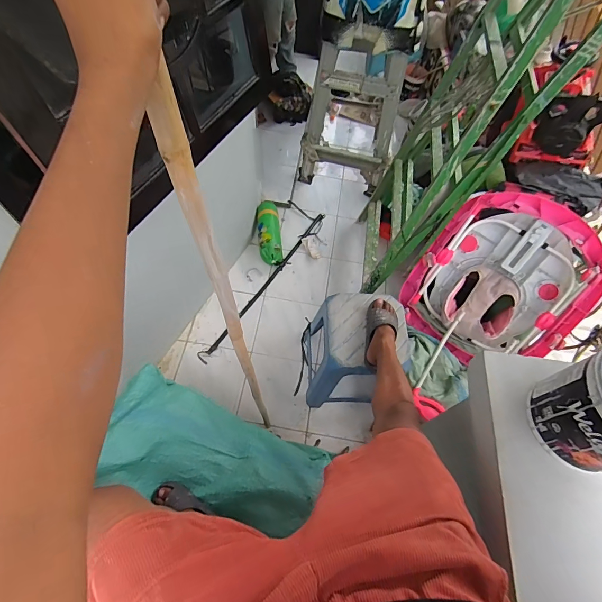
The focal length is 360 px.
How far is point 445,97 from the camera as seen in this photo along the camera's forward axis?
1236 mm

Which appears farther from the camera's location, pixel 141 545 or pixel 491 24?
pixel 491 24

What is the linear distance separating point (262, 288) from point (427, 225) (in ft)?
2.78

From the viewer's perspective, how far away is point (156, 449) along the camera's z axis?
1.02 meters

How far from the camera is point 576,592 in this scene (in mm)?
573

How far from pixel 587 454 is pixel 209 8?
112.3cm

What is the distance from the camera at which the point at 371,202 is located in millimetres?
1862

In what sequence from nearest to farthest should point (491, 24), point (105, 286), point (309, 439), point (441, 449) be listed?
point (105, 286), point (441, 449), point (491, 24), point (309, 439)

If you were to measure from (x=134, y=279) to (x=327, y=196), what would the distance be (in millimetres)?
1171

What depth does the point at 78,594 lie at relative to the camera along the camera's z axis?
0.559 feet

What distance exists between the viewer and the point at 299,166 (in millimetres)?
2162

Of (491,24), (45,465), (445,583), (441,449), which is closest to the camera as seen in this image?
(45,465)

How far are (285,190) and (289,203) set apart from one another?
9.8 centimetres

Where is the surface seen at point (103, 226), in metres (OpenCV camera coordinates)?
(-0.112, -0.042, 0.204)

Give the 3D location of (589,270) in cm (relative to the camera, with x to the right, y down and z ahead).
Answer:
(100.4, -10.8, 125.9)

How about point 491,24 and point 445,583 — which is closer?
point 445,583

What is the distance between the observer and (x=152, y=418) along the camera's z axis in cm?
105.1

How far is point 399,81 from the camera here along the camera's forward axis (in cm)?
165.1

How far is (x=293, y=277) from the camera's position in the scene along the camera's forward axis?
184.9cm

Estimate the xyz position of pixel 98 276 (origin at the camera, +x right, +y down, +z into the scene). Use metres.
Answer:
(-0.111, -0.013, 0.198)

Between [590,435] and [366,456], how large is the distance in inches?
13.85

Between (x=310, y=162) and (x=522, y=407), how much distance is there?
171.3cm

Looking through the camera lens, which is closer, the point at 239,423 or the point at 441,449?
the point at 441,449
